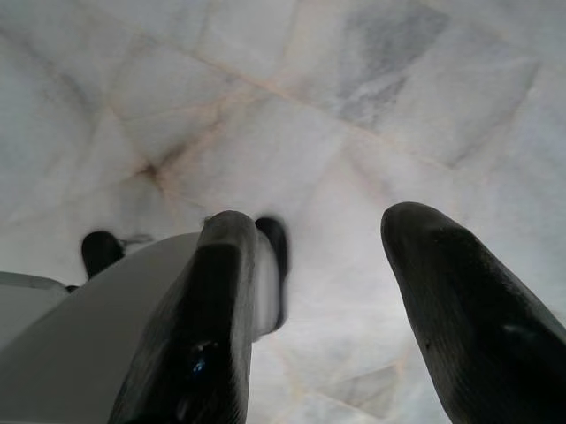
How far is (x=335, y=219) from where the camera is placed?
637 millimetres

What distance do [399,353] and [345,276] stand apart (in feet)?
0.57

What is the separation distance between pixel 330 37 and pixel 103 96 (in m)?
0.42

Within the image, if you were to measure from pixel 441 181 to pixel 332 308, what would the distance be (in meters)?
0.30

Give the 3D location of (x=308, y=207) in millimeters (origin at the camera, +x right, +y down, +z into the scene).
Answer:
(45, -2, 635)

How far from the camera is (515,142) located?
2.100ft

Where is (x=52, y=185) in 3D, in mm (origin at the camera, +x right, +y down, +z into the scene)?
(-414, -40, 637)

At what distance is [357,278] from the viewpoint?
2.100ft

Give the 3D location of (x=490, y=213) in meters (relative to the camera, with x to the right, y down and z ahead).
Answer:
(0.374, 0.010, 0.640)

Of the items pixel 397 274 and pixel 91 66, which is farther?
pixel 91 66

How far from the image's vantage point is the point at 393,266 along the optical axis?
94 millimetres

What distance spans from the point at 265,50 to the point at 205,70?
0.370 feet

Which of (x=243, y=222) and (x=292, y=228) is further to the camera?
(x=292, y=228)

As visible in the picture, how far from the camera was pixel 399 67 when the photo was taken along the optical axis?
63.6 centimetres

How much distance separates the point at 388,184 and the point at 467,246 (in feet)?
1.92

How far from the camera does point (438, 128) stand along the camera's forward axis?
0.64 metres

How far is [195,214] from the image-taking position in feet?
2.09

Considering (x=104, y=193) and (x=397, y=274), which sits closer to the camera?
(x=397, y=274)

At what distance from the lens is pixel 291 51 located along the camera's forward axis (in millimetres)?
634

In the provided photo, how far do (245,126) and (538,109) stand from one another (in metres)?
0.53

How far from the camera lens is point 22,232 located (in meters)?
0.64
